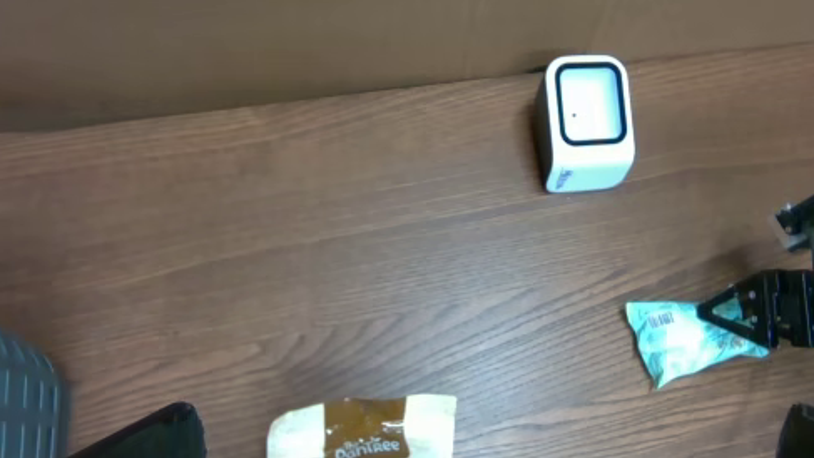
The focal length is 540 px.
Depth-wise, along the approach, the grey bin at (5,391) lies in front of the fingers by 207 millimeters.
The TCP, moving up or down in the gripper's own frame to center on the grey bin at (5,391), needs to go 176 millimeters down.
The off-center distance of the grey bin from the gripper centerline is 320 millimeters left.
